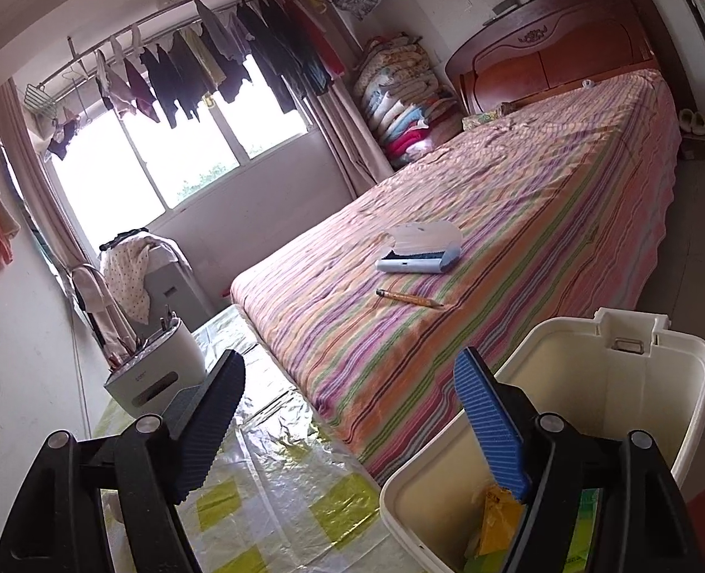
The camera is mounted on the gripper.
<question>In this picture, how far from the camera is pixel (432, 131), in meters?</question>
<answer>2.32 m</answer>
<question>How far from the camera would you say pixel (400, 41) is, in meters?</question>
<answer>2.26 m</answer>
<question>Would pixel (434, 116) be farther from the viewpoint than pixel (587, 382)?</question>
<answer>yes</answer>
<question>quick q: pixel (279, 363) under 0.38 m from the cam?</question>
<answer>no</answer>
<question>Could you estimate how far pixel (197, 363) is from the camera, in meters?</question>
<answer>0.58 m</answer>
